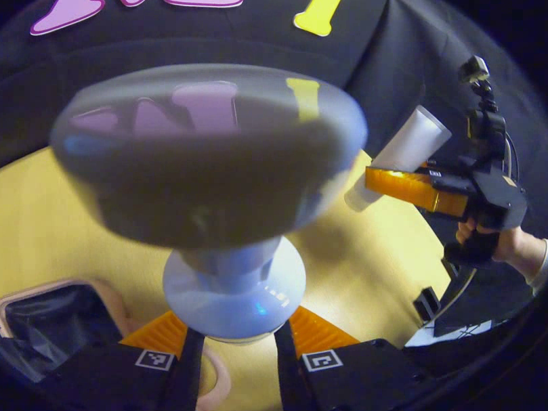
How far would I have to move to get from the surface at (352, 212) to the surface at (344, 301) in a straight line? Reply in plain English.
Straight line: 20.2 cm.
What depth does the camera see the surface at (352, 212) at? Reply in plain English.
42.8 cm.
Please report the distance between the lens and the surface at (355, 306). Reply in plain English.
Around 30.2 cm.
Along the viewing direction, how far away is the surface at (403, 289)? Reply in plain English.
Depth: 34.3 cm.
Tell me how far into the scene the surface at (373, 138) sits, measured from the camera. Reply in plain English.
Roughly 79.4 cm from the viewpoint.
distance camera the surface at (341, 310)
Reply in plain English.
Roughly 29.3 cm from the viewpoint.
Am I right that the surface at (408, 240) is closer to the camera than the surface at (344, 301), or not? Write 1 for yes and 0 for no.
0
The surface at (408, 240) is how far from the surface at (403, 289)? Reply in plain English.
The distance is about 13.0 cm.
